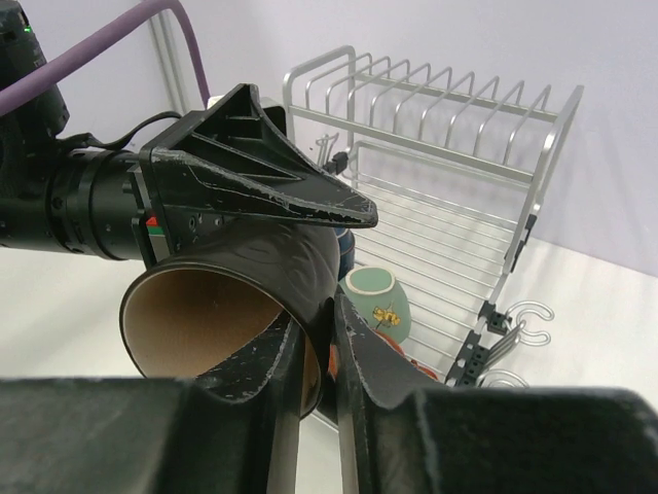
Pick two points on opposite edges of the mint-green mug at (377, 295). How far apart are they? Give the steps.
True size ≈ 8.8 cm
Endpoints: (358, 267), (407, 338)
Apparent size = √((407 - 358)² + (338 - 267)²) = 86 px
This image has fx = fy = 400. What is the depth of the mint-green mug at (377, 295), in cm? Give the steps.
Distance from the camera = focal length × true size / apparent size = 400 × 8.8 / 86 = 40.9 cm
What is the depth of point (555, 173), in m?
0.538
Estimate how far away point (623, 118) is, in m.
0.461
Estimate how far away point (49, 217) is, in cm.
19.2
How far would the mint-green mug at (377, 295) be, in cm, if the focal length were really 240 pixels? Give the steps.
Distance from the camera = focal length × true size / apparent size = 240 × 8.8 / 86 = 24.6 cm
